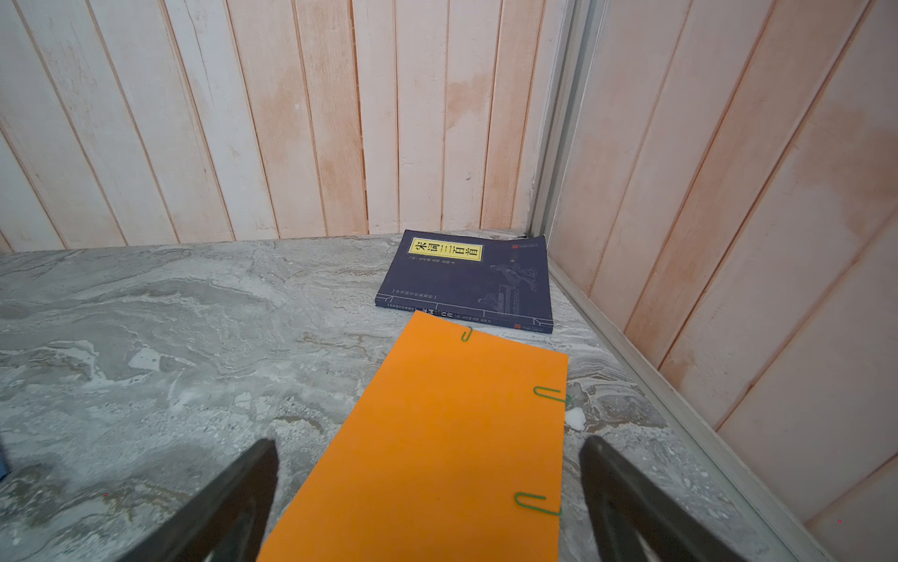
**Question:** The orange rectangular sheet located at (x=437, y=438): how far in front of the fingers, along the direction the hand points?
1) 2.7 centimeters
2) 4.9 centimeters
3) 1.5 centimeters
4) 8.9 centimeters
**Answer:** 4) 8.9 centimeters

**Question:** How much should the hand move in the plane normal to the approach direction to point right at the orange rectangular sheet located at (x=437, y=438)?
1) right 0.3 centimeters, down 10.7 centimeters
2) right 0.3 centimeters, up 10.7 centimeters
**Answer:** 1) right 0.3 centimeters, down 10.7 centimeters

